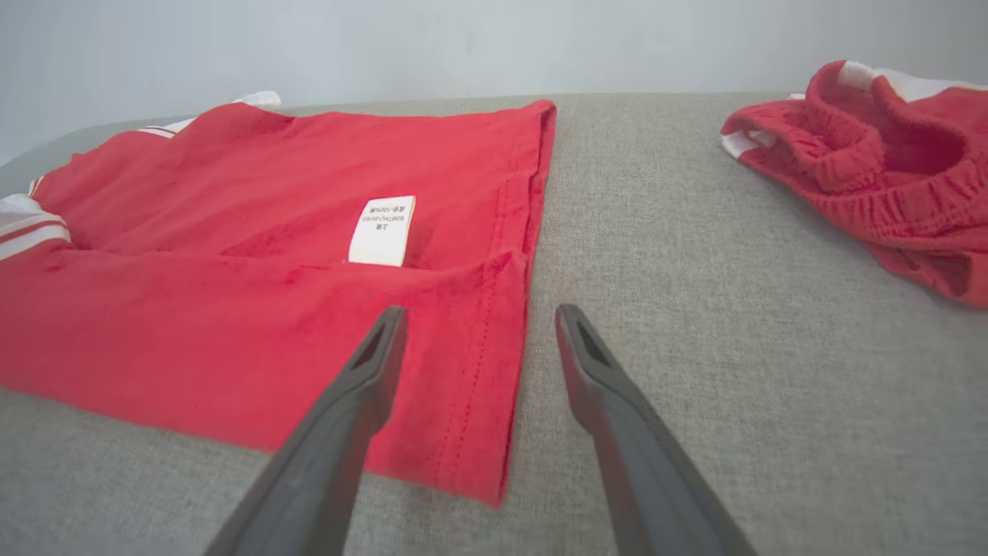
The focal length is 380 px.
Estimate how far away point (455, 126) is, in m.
0.27
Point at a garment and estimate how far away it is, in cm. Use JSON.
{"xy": [873, 145], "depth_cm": 14.3}
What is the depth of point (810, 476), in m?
0.11
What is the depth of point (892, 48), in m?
0.35
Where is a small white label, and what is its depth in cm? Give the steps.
Pixel: (379, 240)
Edges: (374, 264), (387, 198)
Span in pixels = sqrt((387 - 374)^2 + (264 - 198)^2) = 67 px
Physical span ≈ 3.3 cm
Distance = focal length * physical span / span in pixels = 380 * 3.3 / 67 = 18.7 cm
